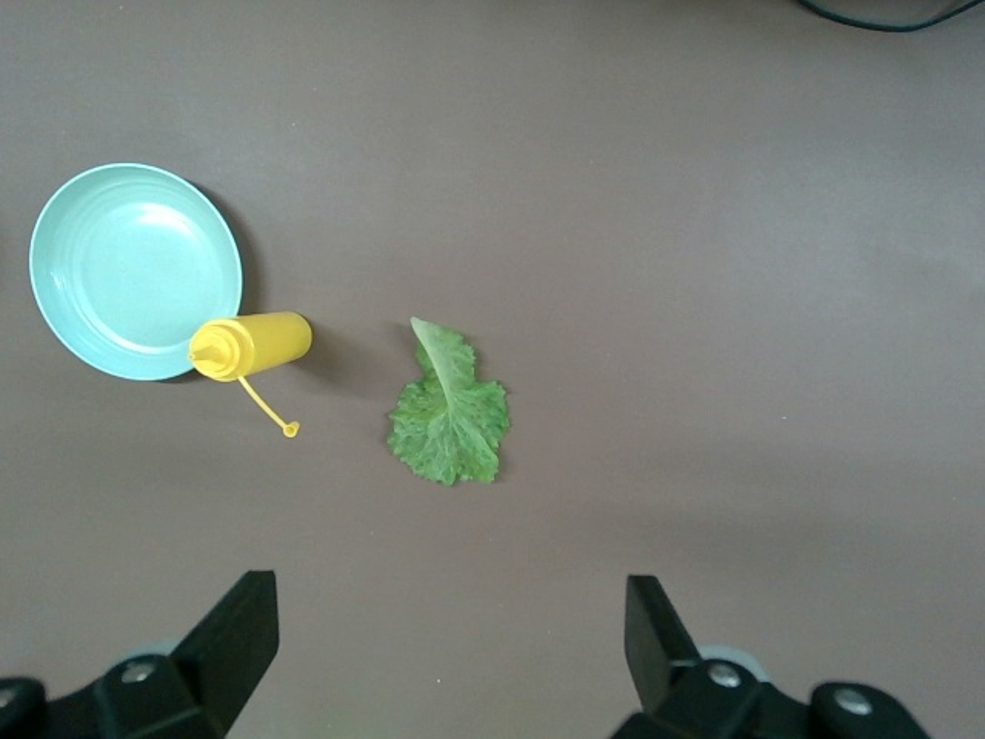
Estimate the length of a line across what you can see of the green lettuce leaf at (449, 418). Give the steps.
Real span ≈ 14.1 cm
Edges: (435, 480), (466, 344)
Span in the image = √((466 − 435)² + (480 − 344)²) = 139 px
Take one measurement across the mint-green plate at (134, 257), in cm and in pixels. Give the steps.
Real span ≈ 19.8 cm
Edges: (67, 347), (198, 190)
Span in the image = √((198 − 67)² + (347 − 190)²) = 204 px
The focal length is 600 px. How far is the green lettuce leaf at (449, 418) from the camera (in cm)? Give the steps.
Distance from the camera = focal length × real span / span in the image = 600 × 14.1 / 139 = 60.9 cm
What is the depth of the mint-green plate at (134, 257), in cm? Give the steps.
Distance from the camera = focal length × real span / span in the image = 600 × 19.8 / 204 = 58.2 cm
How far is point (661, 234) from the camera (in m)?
0.556
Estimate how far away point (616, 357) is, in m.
0.574
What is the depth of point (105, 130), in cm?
55.3
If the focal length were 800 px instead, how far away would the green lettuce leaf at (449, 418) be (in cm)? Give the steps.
Distance from the camera = focal length × real span / span in the image = 800 × 14.1 / 139 = 81.2 cm
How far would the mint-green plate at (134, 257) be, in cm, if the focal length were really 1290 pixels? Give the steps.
Distance from the camera = focal length × real span / span in the image = 1290 × 19.8 / 204 = 125.2 cm
